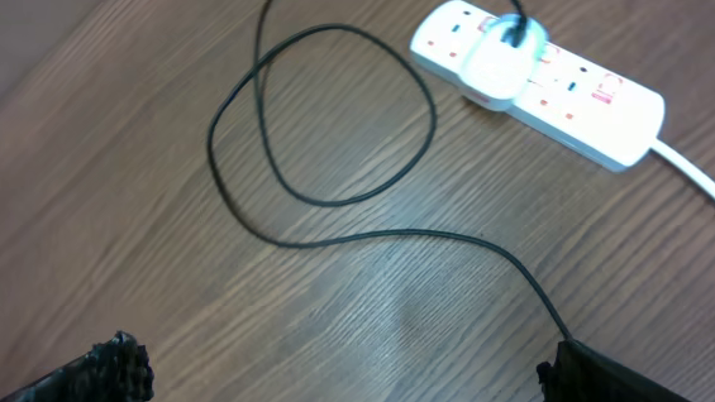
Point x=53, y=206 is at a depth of 443 mm.
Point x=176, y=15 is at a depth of 463 mm.
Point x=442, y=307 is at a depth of 343 mm.
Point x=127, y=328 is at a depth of 394 mm.
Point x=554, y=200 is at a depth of 343 mm.
